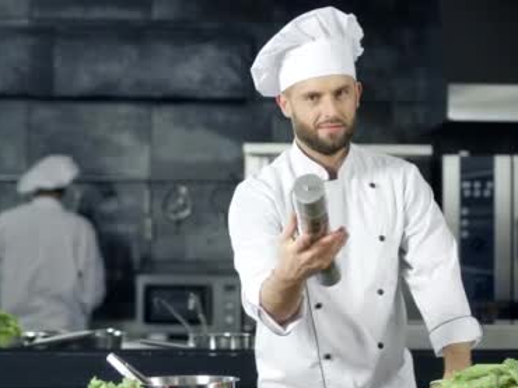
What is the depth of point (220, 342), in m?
4.582
